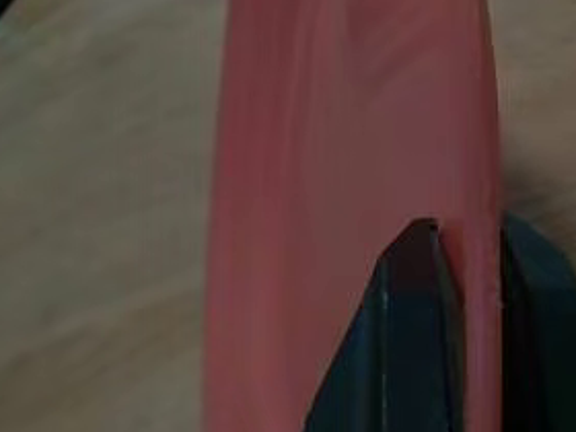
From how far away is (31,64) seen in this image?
1.686 ft

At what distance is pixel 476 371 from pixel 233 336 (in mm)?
148

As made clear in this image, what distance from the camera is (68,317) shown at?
0.323 metres

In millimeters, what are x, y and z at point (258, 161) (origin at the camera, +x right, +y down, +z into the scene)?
(-8, -14, 217)

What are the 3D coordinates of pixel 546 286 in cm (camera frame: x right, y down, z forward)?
(2.5, 0.7, 8.1)

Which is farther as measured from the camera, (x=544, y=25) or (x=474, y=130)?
(x=544, y=25)

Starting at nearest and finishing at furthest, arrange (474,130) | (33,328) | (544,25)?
(474,130), (544,25), (33,328)

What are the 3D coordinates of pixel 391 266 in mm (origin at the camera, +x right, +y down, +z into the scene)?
(11, 5, 88)

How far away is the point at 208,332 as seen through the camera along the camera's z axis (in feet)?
0.727

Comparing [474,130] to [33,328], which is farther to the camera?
[33,328]

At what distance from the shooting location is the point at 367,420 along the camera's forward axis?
7.3 cm

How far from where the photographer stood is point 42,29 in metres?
0.540

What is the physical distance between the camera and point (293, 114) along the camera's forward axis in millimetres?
198

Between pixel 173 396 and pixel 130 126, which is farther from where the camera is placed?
pixel 130 126

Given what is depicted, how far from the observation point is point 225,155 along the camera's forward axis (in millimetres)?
231

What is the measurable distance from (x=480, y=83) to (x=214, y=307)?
6.48 inches

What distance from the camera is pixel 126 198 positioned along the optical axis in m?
0.343

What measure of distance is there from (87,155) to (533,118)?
234 mm

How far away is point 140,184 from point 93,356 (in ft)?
0.245

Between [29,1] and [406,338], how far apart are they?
1.879ft

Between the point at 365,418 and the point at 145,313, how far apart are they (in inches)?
8.88

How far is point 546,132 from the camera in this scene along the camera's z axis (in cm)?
21.0

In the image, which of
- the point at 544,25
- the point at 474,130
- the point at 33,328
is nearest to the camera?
the point at 474,130
